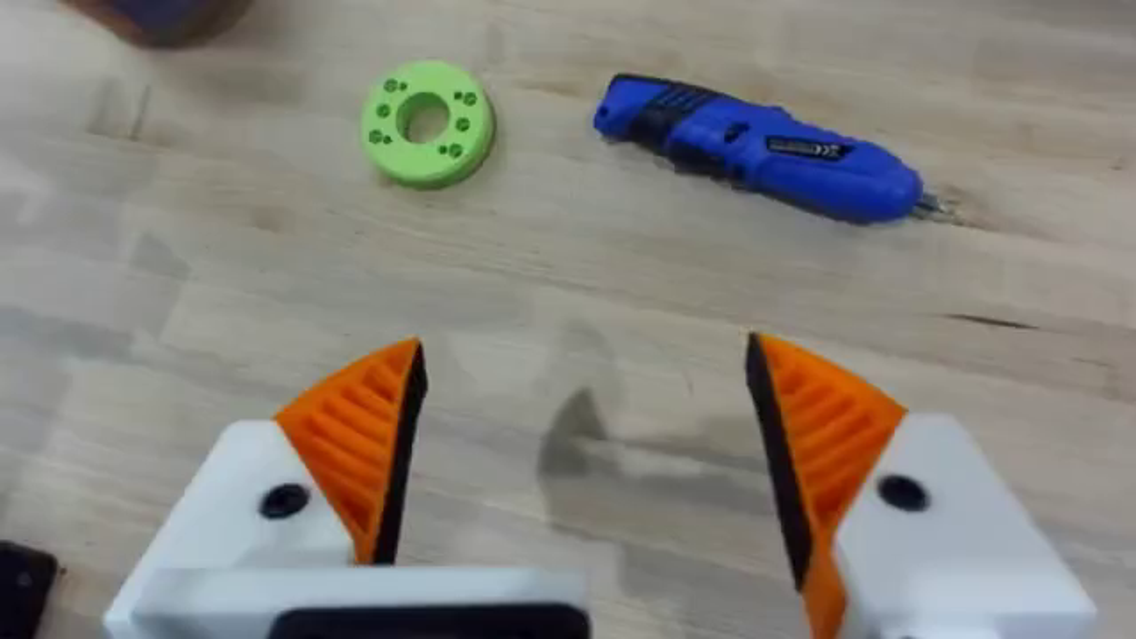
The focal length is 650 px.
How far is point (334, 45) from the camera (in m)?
0.481
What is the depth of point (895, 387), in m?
0.401
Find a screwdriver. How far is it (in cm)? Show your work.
Position in the image: (735, 141)
Edges: (604, 99), (941, 204)
Size in the image = sqrt((941 - 604)^2 + (204 - 99)^2) = 353 px
Actual size ≈ 22.7 cm
Distance = focal length * actual size / size in the image = 650 * 22.7 / 353 = 41.8 cm
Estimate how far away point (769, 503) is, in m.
0.396
